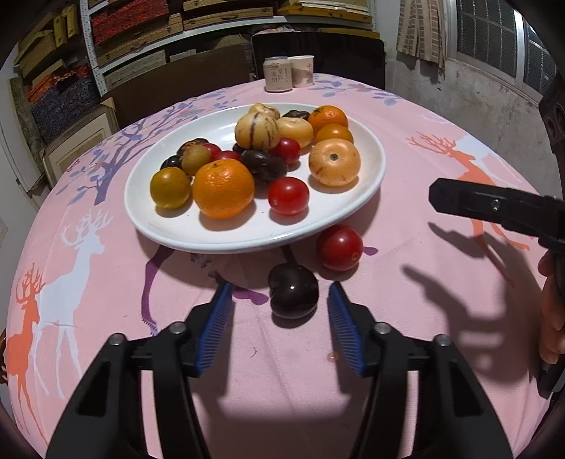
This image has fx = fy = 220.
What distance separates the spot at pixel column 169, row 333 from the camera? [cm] 7.0 cm
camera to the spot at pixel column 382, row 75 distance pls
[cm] 121.1 cm
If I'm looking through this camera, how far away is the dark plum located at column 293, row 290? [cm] 11.0 cm
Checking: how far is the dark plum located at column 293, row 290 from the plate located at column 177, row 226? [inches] 4.3 in
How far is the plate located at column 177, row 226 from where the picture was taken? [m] 0.163 m
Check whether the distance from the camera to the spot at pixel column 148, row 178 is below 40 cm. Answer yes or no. Yes
